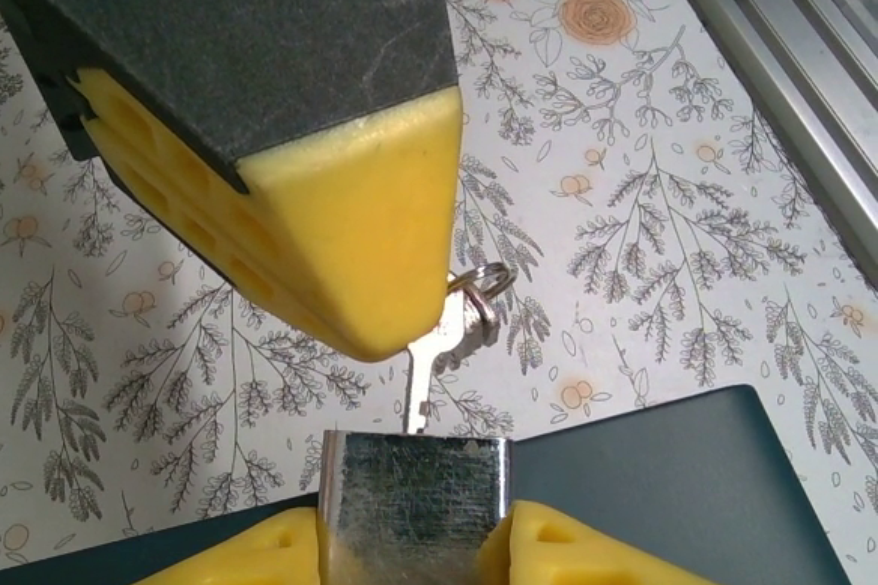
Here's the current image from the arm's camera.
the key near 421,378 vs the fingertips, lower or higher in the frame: Higher.
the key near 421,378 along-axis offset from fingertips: 18 mm.
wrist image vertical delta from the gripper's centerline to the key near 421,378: Up by 19 mm.
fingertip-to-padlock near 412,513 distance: 11 mm.
